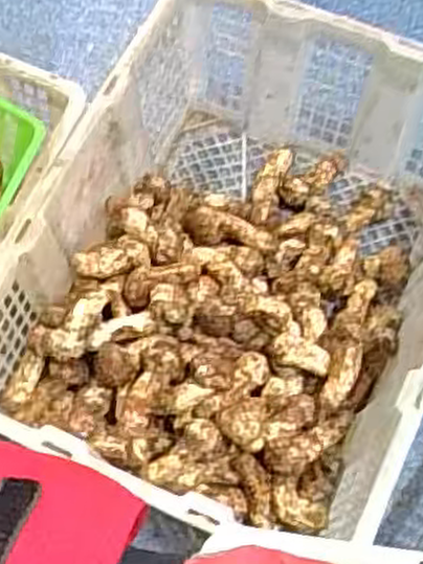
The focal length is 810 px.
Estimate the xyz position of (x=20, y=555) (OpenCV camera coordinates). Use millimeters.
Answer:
(-68, 98, 283)

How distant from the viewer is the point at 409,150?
836 mm

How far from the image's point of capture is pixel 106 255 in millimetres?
734

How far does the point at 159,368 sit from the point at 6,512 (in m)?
0.368

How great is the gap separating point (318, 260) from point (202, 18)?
0.261 metres

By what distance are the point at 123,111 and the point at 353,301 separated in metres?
0.283

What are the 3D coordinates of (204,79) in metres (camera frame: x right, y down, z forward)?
(-0.008, -0.211, 0.868)

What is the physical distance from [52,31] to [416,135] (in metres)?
0.445

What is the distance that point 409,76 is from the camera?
764 mm

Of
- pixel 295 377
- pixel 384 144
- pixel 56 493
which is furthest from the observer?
pixel 384 144

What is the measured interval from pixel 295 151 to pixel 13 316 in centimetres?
37.3

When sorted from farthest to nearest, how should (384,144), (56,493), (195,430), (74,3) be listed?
1. (74,3)
2. (384,144)
3. (195,430)
4. (56,493)

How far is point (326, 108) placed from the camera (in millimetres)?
854

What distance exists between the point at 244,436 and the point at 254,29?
0.399 metres

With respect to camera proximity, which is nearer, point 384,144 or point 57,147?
point 57,147

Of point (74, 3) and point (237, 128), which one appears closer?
point (237, 128)

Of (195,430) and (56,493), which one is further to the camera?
(195,430)

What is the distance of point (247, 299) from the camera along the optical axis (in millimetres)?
728

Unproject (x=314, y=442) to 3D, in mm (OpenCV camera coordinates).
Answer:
(90, 140, 706)

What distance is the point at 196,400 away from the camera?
68.4 cm

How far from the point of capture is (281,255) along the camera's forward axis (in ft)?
2.645

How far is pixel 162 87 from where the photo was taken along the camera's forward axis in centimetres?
87.3

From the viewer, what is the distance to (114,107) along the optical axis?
730 mm
